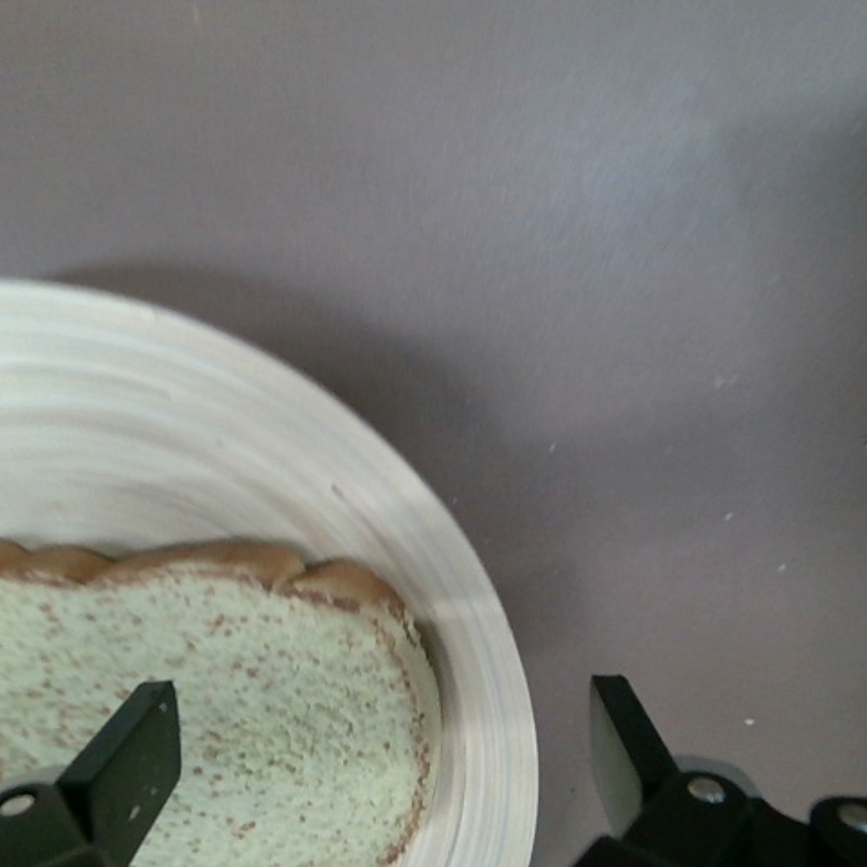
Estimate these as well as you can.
What about the plate located at column 121, row 414, within 20 centimeters of the jaw tips?
yes
How far should you strafe to line up with the bread located at column 210, row 687? Tell me briefly.
Approximately 5.5 centimeters to the left.
At what distance from the camera does the bread located at column 210, row 687 appear? Tell me briefly.
I'd estimate 21.0 centimeters.
